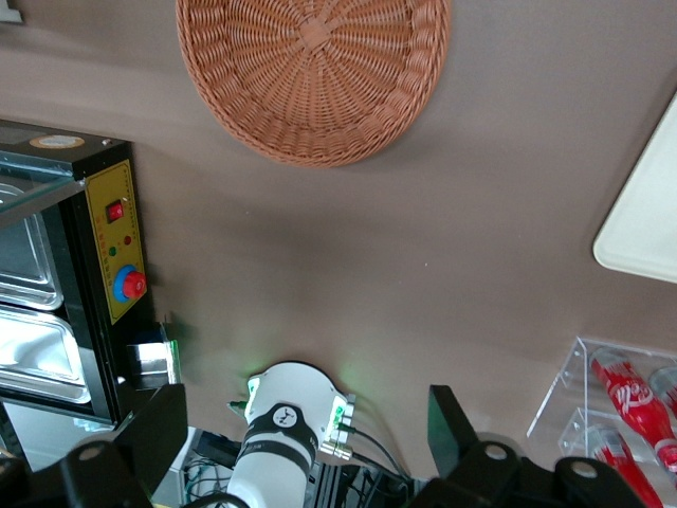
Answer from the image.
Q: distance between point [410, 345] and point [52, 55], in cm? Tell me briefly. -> 66.1 cm
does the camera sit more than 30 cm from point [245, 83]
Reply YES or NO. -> YES
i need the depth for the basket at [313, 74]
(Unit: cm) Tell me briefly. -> About 49.1 cm from the camera.
